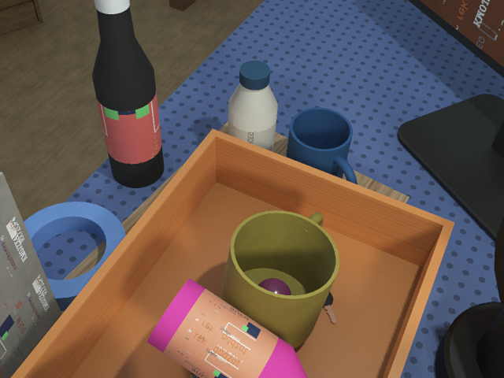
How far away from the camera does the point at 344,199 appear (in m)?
0.591

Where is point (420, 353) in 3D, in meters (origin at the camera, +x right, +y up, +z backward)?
(0.157, -0.153, -0.548)

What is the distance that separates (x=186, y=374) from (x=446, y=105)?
48.9cm

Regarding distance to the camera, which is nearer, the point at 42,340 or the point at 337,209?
the point at 42,340

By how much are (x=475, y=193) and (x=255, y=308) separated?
12.95 inches

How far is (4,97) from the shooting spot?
206.6 centimetres

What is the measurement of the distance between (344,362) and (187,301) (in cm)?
17.5

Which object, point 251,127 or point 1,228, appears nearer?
point 1,228

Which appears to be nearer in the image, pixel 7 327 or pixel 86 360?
pixel 7 327

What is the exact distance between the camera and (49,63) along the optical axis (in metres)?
2.197

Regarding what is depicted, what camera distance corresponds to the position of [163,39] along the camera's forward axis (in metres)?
2.320

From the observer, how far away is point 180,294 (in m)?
0.449

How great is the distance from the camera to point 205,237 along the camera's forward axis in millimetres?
621

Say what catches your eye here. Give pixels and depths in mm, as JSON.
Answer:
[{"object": "bottle", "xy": [127, 98], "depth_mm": 566}]

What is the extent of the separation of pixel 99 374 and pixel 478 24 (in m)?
0.536

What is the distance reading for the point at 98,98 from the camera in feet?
1.911

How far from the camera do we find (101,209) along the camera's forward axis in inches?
24.10

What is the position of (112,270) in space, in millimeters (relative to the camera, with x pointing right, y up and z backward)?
(-121, -70, -511)
